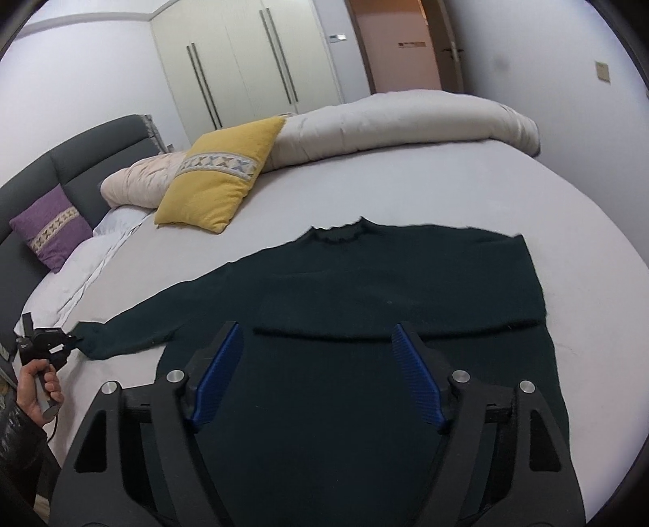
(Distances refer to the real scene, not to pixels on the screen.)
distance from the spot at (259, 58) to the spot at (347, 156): 1.758 metres
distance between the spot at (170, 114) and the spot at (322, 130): 2.126 metres
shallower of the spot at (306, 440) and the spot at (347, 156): the spot at (306, 440)
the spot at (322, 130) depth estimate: 0.687 metres
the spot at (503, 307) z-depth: 0.199 metres
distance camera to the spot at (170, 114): 1.832 metres
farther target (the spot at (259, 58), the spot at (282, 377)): the spot at (259, 58)
